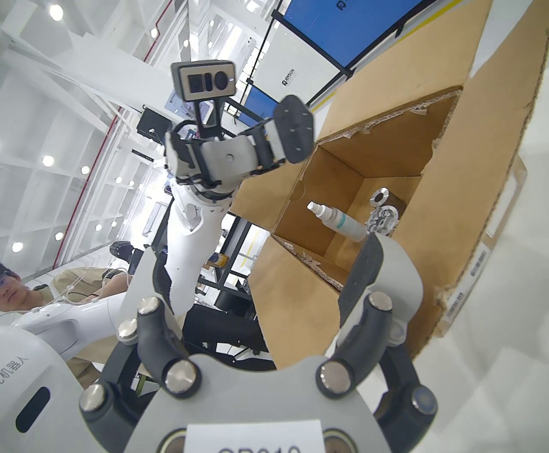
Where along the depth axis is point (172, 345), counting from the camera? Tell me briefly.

About 67 mm from the camera.

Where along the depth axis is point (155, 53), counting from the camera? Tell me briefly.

About 3894 mm from the camera.

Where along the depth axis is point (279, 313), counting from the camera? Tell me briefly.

About 300 mm from the camera.

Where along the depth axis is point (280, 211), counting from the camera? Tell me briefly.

About 488 mm from the camera.

